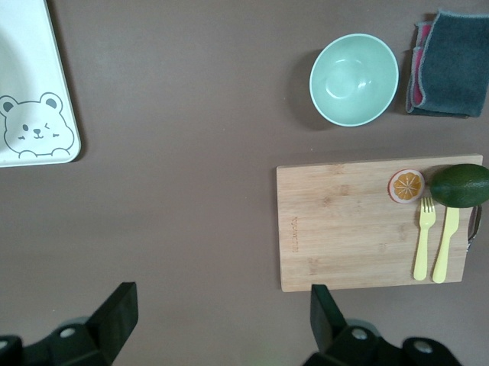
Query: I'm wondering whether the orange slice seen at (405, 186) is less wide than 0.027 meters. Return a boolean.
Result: False
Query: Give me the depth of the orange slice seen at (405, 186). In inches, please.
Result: About 18.9 inches.
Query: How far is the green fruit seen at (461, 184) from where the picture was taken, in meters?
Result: About 0.423 meters.
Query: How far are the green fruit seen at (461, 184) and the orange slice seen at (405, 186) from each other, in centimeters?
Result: About 7.6 centimeters.
